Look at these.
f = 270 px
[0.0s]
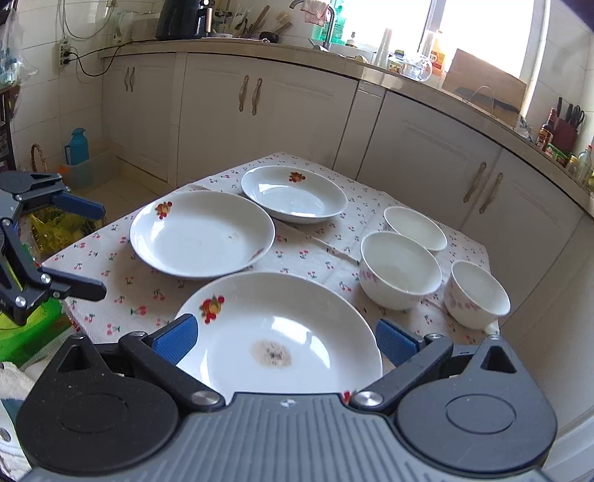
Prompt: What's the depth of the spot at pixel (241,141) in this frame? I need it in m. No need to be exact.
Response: Close to 0.98 m.

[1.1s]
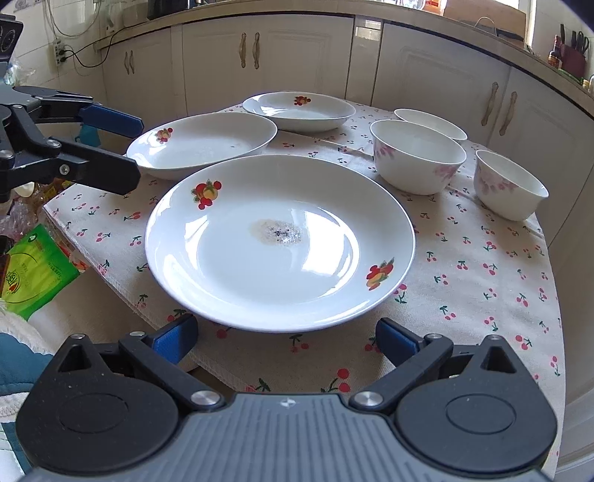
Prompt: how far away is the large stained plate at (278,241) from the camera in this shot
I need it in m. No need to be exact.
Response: Its depth is about 0.20 m.

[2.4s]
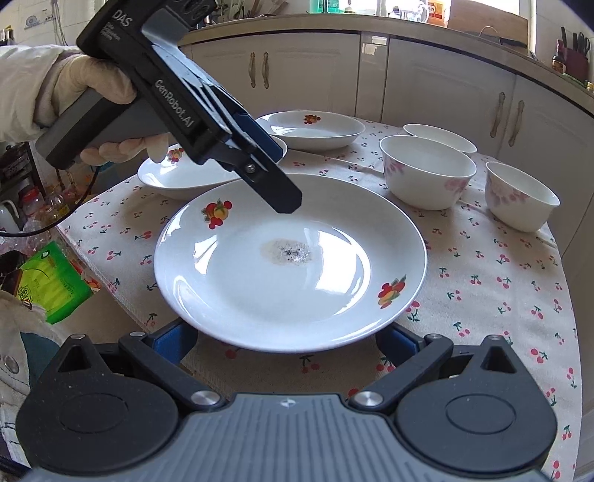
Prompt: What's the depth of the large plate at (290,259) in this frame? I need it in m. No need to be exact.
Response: About 0.20 m.

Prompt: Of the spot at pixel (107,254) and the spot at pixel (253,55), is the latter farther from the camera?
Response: yes

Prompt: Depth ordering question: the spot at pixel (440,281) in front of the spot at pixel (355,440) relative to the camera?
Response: no

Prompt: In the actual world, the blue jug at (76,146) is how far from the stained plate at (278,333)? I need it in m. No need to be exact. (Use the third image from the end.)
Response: Around 1.61 m.

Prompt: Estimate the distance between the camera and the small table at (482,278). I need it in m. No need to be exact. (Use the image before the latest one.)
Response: The camera is 0.18 m from the small table at (482,278).

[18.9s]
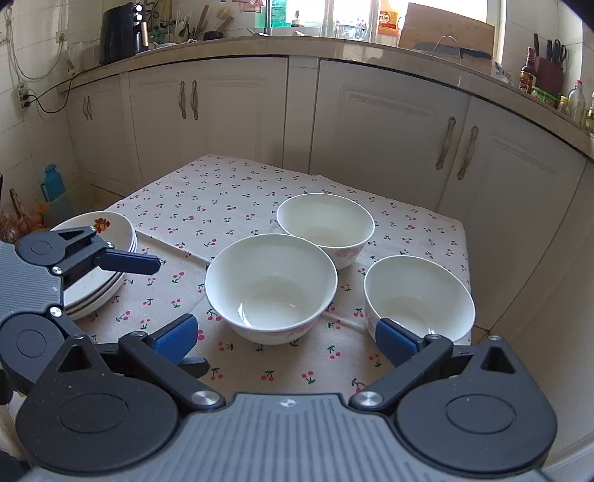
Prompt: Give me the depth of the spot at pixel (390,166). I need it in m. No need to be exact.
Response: 0.65 m from the camera.

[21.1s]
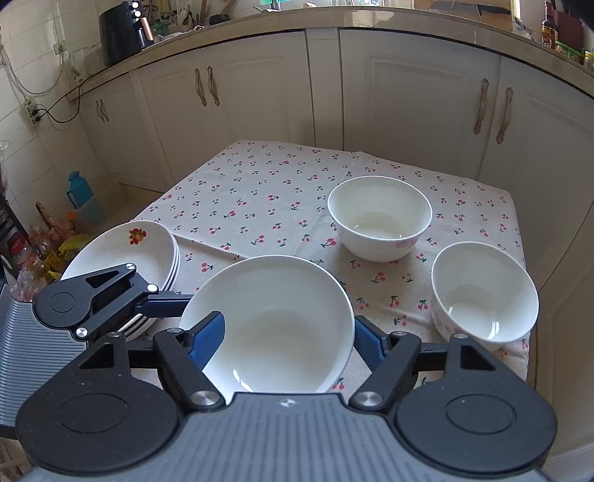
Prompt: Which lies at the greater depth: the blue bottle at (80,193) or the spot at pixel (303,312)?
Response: The more distant is the blue bottle at (80,193).

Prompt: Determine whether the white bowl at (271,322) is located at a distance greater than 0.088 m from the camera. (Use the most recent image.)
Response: yes

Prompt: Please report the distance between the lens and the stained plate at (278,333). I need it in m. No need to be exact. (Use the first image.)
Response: The stained plate at (278,333) sits about 0.25 m away.

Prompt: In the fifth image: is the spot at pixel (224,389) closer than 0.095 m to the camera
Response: no

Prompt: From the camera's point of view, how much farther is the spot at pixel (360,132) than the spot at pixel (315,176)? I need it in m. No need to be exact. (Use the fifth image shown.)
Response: The spot at pixel (360,132) sits 0.24 m further back.

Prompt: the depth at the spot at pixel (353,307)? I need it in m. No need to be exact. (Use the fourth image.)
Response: It's 0.27 m away.

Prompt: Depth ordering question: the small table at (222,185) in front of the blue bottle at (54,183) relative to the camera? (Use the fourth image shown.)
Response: yes

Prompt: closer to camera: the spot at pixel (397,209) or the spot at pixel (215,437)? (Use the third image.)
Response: The spot at pixel (215,437) is closer.

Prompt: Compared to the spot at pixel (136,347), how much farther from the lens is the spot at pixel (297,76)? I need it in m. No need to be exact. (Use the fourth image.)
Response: The spot at pixel (297,76) is farther by 0.53 m.

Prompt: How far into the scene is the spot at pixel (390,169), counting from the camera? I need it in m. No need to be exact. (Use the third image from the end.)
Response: That's 0.25 m.

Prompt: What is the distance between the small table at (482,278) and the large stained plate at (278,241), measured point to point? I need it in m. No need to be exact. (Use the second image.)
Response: I get 0.17 m.

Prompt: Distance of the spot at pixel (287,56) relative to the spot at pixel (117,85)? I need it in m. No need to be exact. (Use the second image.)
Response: ~1.17 m

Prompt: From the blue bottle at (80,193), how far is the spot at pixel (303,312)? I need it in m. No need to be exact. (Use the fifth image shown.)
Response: About 1.68 m apart.

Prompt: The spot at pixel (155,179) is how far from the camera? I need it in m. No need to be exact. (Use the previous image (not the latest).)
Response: Maybe 1.10 m.

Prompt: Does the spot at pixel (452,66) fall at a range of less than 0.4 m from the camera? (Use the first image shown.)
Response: no

